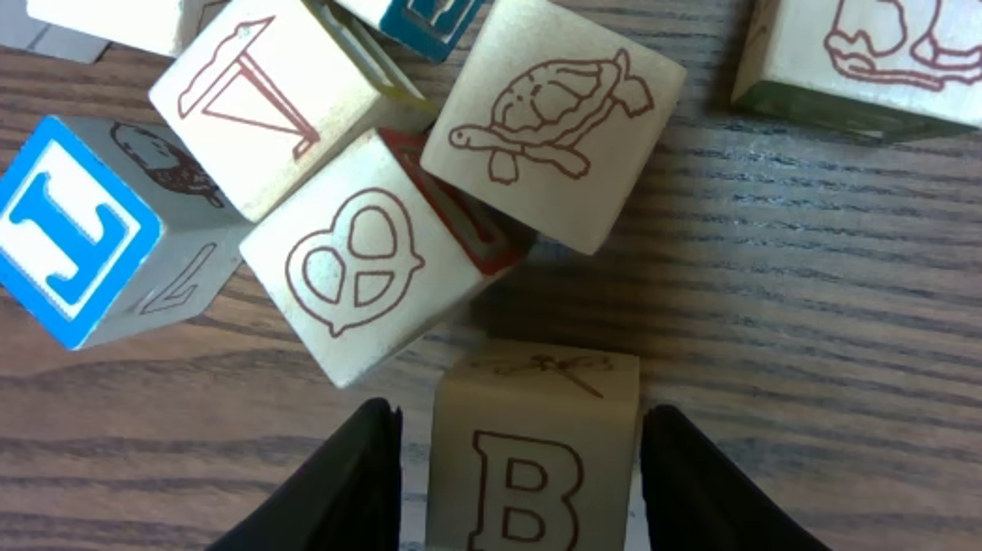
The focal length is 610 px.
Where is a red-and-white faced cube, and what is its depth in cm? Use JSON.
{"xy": [379, 248], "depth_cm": 9.3}
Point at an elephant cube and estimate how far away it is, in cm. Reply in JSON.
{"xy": [107, 231], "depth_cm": 10.1}
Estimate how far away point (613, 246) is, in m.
0.117
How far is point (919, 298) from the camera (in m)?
0.108
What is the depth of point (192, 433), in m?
0.135
